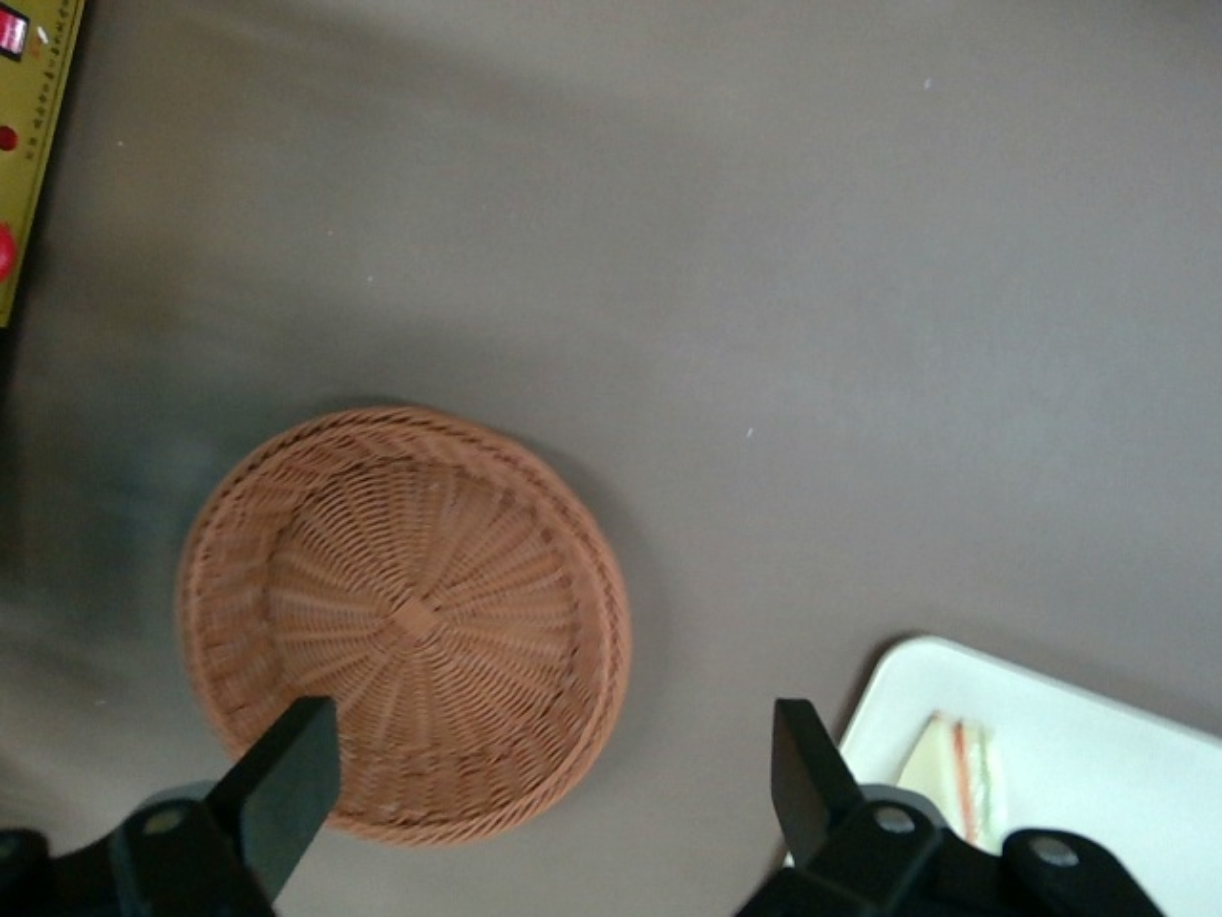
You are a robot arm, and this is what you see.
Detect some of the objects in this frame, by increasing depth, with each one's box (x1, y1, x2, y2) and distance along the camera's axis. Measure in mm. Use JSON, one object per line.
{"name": "brown wicker basket", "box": [178, 409, 630, 844], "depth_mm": 500}
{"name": "white tray", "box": [842, 636, 1222, 917], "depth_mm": 511}

